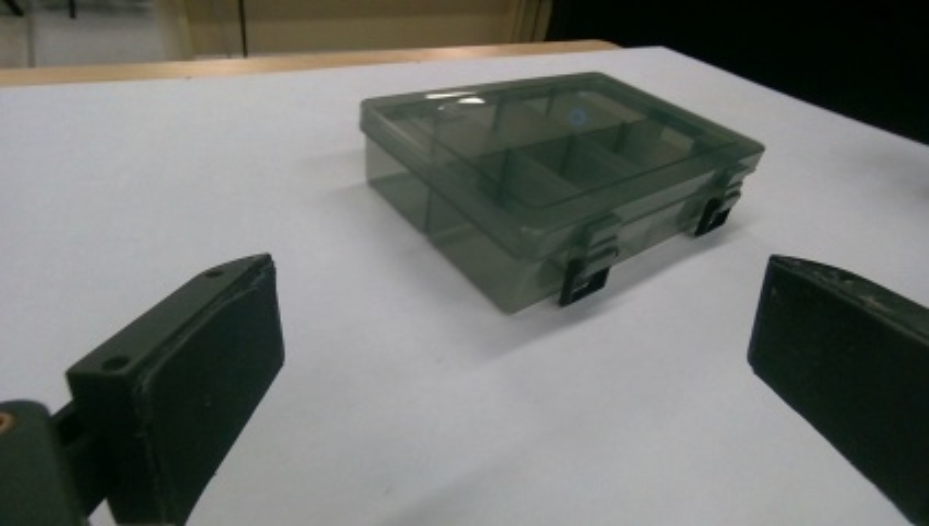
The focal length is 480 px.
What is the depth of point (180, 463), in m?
0.063
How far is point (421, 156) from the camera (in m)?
0.217
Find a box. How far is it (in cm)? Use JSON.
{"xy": [518, 145], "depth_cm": 24.8}
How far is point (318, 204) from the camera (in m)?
0.252
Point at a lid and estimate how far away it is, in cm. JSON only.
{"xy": [546, 150], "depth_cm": 25.9}
